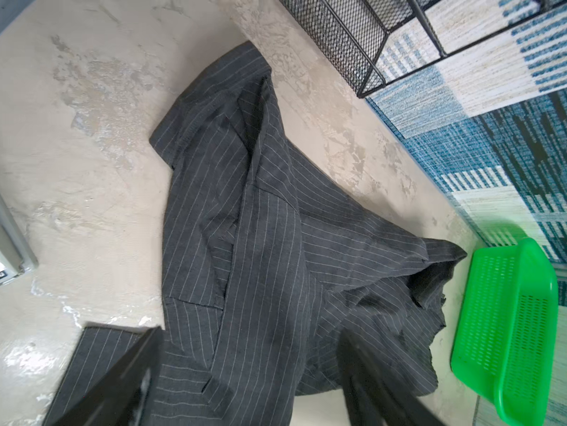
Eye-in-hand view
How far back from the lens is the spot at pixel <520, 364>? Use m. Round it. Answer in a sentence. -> The estimated depth of the spot at pixel <520, 364> from the camera is 0.70 m.
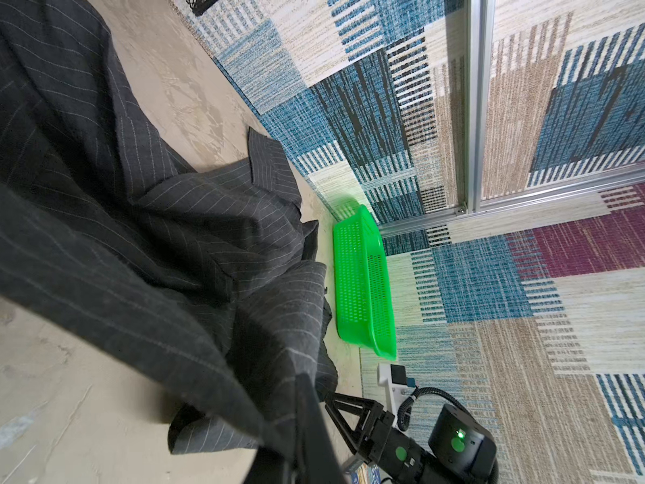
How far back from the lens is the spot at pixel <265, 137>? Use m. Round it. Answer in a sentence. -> The estimated depth of the spot at pixel <265, 137> from the camera is 0.50 m.
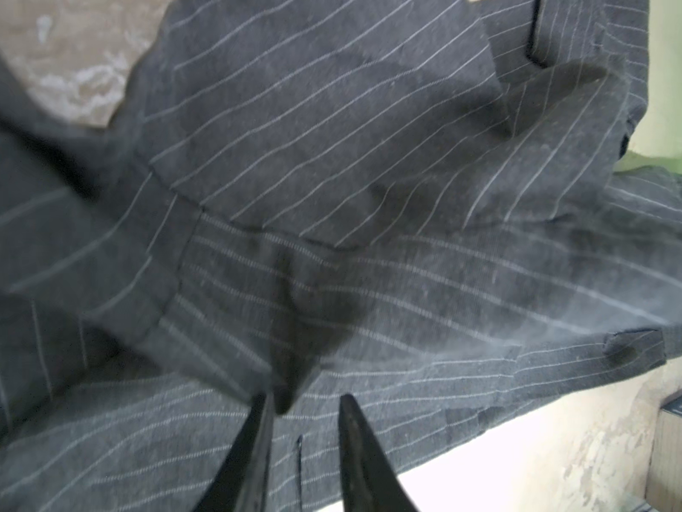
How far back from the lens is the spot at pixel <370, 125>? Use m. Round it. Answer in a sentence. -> The estimated depth of the spot at pixel <370, 125> from the camera is 0.14 m.
